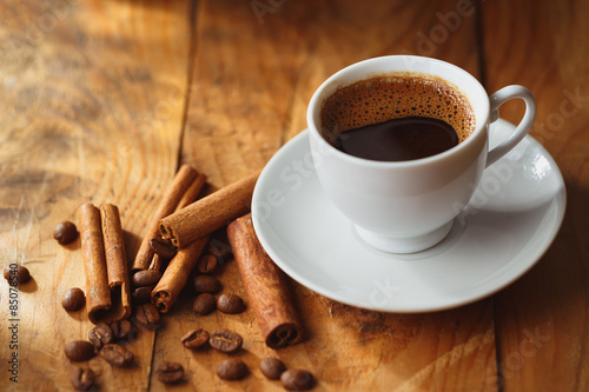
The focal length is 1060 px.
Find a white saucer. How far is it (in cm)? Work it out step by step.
Location: (427, 273)
Endpoints: (262, 240), (558, 228)
Size in the image = sqrt((558 - 262)**2 + (240 - 228)**2) = 296 px
True size ~ 12.9 cm
Distance = focal length * true size / size in the image = 1060 * 12.9 / 296 = 46.2 cm
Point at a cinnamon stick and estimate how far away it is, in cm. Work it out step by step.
Location: (264, 286)
Endpoints: (237, 219), (289, 345)
Size in the image = sqrt((289 - 237)**2 + (345 - 219)**2) = 136 px
True size ~ 5.9 cm
Distance = focal length * true size / size in the image = 1060 * 5.9 / 136 = 46.0 cm
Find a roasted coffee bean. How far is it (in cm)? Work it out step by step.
Location: (297, 379)
Endpoints: (280, 378), (313, 381)
Size in the image = sqrt((313 - 280)**2 + (381 - 378)**2) = 33 px
True size ~ 1.3 cm
Distance = focal length * true size / size in the image = 1060 * 1.3 / 33 = 41.8 cm
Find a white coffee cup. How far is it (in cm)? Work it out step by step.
Location: (412, 183)
Endpoints: (342, 211), (521, 86)
Size in the image = sqrt((521 - 342)**2 + (211 - 86)**2) = 218 px
True size ~ 9.0 cm
Distance = focal length * true size / size in the image = 1060 * 9.0 / 218 = 43.8 cm
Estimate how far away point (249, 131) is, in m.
0.57
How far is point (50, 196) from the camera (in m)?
0.54
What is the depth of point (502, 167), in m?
0.49
